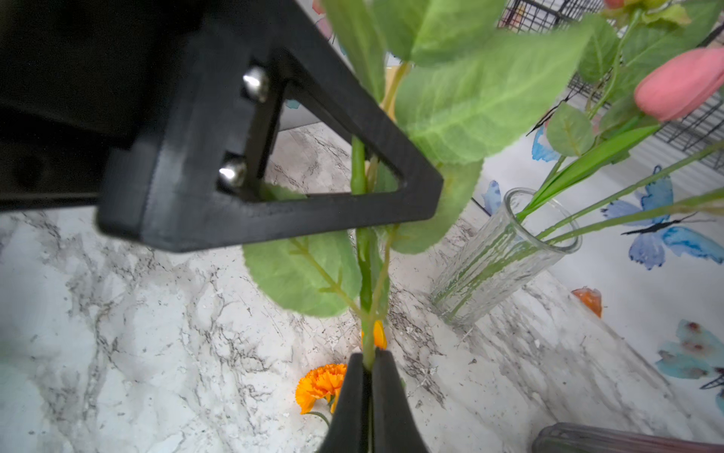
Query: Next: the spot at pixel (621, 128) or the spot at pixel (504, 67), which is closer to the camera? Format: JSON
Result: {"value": "spot at pixel (504, 67)"}
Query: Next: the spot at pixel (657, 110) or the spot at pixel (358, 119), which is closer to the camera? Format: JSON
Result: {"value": "spot at pixel (358, 119)"}
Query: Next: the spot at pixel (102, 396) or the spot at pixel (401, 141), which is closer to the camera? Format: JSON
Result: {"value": "spot at pixel (401, 141)"}
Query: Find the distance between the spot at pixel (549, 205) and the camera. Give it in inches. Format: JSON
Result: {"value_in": 10.3}
